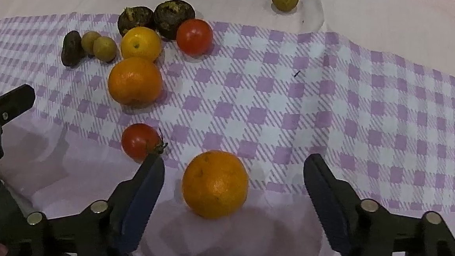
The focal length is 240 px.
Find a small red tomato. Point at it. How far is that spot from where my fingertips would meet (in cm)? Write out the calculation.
Where the fingertips would meet: at (236, 161), depth ~ 12.9 cm
Small red tomato: at (195, 35), depth ~ 19.1 cm
Ahead = object depth - fingertip depth = 19.1 - 12.9 = 6.2 cm
Right of the fingertips ~ -3.3 cm
Down from the fingertips ~ -8.4 cm
Distance = sqrt(ahead**2 + right**2 + down**2) = sqrt(6.2**2 + (-3.3)**2 + (-8.4)**2) = 10.9 cm
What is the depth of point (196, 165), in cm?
14.0
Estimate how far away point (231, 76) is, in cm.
19.8
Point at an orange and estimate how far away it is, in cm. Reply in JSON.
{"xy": [214, 179], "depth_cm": 13.1}
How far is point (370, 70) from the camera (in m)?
0.191
